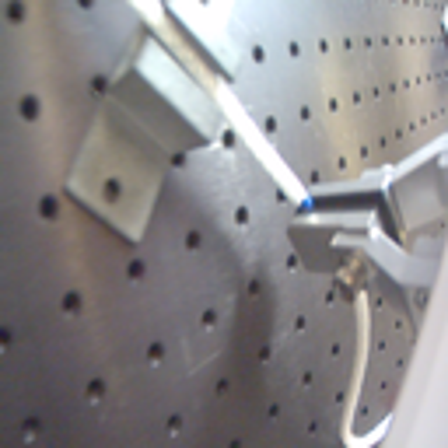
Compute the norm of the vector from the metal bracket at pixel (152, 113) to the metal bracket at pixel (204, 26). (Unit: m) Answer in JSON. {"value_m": 0.026}
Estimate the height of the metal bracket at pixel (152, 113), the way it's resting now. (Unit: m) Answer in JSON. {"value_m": 0.029}
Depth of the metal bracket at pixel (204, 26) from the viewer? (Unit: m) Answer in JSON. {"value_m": 0.106}
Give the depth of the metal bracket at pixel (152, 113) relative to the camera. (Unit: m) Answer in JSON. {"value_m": 0.111}
